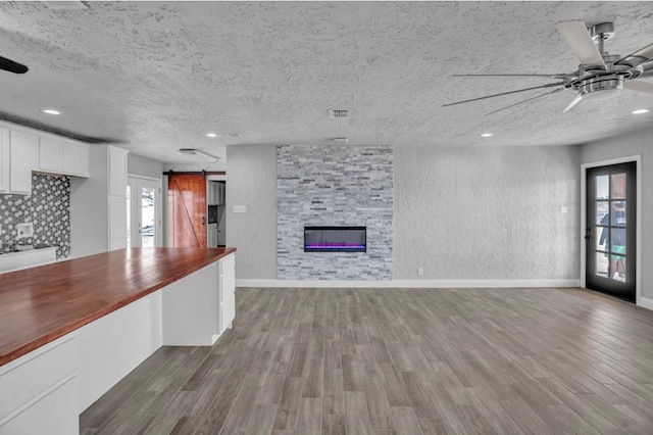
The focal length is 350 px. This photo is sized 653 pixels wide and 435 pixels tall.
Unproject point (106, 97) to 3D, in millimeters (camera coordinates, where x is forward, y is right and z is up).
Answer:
(3270, -2042, 1113)

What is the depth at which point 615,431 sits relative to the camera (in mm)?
2039

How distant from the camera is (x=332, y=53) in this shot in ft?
7.74

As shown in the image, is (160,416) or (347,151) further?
(347,151)

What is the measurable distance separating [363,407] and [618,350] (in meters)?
2.59

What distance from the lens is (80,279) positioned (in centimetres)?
207

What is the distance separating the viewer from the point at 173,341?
3311 millimetres

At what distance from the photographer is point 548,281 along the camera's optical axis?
589 cm

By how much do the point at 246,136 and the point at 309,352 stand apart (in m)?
3.21

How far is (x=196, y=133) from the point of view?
482 centimetres

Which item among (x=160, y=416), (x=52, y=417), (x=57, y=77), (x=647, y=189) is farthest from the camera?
(x=647, y=189)

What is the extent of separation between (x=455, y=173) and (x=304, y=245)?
2.81 m

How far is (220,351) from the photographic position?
3.20 meters

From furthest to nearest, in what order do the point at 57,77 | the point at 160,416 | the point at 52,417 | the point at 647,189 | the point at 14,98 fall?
the point at 647,189 > the point at 14,98 > the point at 57,77 > the point at 160,416 > the point at 52,417

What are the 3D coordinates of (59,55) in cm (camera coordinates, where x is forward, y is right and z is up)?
(238, -180, 109)

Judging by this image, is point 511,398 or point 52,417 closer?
point 52,417

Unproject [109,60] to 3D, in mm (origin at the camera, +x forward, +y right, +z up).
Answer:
(2461, -1516, 1095)

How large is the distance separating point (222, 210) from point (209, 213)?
2.80 feet

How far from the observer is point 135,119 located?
409 cm

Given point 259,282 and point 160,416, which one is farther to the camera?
point 259,282

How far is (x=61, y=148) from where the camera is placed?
15.5 feet

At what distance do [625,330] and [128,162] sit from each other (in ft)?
25.6

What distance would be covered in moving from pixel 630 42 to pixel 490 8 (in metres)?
1.14
